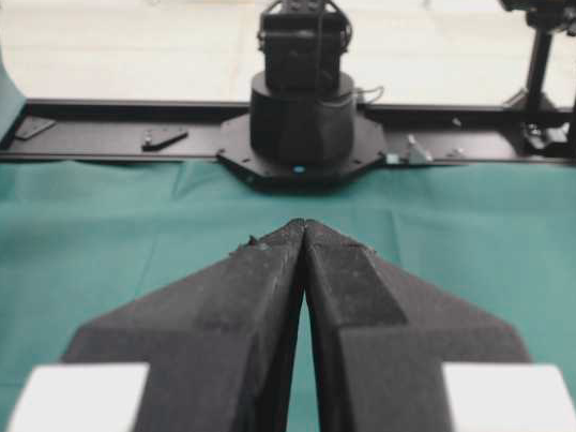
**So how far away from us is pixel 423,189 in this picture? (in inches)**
Around 26.0 inches

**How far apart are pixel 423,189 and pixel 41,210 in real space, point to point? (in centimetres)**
Around 35.4 centimetres

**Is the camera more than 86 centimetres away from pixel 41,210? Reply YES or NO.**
NO

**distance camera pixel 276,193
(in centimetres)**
Around 64.9 centimetres

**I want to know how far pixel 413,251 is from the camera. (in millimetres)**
Around 578 millimetres

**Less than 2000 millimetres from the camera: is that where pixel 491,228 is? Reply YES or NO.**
YES

